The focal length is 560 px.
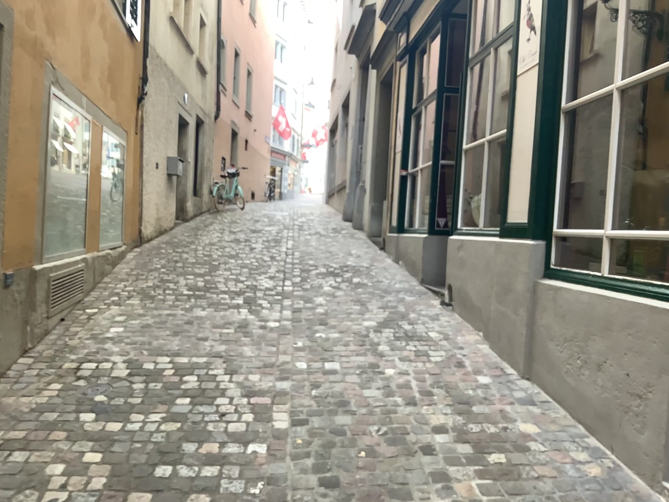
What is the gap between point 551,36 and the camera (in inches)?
133

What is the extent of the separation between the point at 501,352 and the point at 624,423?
52.3 inches

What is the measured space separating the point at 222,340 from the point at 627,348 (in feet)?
8.53

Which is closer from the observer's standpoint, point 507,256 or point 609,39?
point 609,39

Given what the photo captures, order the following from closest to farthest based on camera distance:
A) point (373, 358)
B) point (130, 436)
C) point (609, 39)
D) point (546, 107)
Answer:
1. point (130, 436)
2. point (609, 39)
3. point (546, 107)
4. point (373, 358)

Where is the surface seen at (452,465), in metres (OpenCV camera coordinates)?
(0.54, 0.93, 2.45)

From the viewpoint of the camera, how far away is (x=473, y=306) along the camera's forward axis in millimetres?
4523

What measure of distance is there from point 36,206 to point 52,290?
751mm

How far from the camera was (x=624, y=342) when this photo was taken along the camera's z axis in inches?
99.6

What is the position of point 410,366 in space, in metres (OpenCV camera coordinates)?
(0.52, 0.74, 3.63)

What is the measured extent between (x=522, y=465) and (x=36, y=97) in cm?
349

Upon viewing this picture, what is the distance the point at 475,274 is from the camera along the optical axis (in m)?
4.48

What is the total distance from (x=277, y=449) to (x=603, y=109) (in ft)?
8.39

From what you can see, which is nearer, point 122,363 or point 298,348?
point 122,363

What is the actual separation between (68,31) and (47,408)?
2.84 metres

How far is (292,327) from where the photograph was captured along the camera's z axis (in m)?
4.41

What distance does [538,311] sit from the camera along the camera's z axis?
3.34 meters

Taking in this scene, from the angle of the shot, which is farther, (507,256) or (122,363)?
(507,256)

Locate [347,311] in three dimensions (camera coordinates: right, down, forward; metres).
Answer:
(0.16, 0.52, 4.91)

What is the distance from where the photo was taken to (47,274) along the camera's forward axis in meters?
3.99

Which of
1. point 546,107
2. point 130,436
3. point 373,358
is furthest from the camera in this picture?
point 373,358

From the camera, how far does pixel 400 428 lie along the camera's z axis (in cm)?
278

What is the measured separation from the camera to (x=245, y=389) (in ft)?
10.5
